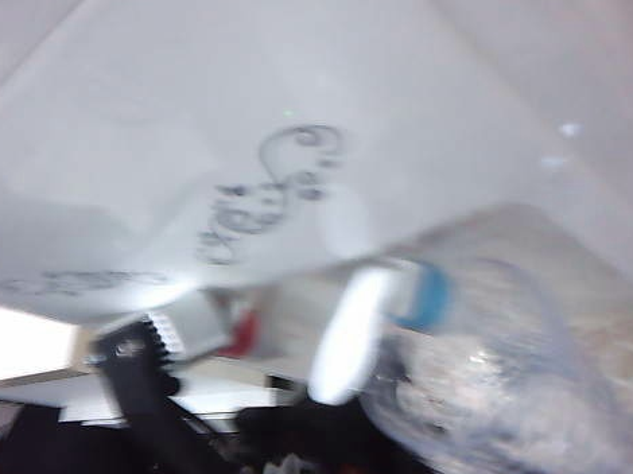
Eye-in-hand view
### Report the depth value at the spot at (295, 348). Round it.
12 in

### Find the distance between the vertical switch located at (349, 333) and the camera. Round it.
8 in

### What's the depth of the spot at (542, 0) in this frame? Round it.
4 in

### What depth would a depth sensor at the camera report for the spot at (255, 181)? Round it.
6 in

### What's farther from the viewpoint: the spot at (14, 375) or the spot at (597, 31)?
the spot at (14, 375)

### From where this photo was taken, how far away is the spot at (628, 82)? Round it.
5 in

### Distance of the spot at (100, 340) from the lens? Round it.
9 in

